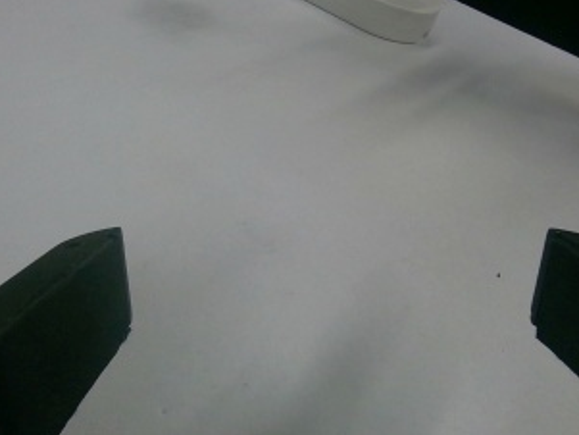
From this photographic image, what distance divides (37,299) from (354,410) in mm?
119

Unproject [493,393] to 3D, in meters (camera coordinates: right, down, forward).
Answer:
(0.081, 0.070, 0.165)

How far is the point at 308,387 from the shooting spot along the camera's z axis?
5.90 inches

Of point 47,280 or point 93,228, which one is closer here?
point 47,280

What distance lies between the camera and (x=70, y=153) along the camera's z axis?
0.658ft

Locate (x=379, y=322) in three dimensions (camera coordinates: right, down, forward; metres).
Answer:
(0.038, 0.044, 0.175)

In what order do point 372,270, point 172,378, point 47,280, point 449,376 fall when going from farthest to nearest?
1. point 372,270
2. point 449,376
3. point 172,378
4. point 47,280

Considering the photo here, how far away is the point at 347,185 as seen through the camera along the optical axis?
232 mm

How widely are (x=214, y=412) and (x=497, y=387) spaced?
11.2cm

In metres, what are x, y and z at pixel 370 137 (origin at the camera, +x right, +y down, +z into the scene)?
(0.052, -0.052, 0.270)

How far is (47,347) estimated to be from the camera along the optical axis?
6.3cm

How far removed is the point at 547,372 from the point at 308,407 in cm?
10.9

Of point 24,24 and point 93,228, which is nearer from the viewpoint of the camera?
point 93,228

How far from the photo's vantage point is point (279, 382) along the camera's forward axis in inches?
5.86

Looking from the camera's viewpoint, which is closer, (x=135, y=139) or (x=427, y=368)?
(x=427, y=368)

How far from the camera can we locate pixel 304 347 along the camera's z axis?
0.160m

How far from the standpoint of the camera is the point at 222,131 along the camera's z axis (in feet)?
0.783

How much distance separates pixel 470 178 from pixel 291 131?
11.8cm

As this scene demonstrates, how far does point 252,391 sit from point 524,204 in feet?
0.683

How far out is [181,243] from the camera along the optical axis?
0.180m

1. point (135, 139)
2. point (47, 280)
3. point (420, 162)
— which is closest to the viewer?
point (47, 280)

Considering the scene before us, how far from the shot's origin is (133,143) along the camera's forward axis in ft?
0.707

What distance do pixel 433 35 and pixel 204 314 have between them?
0.396 meters
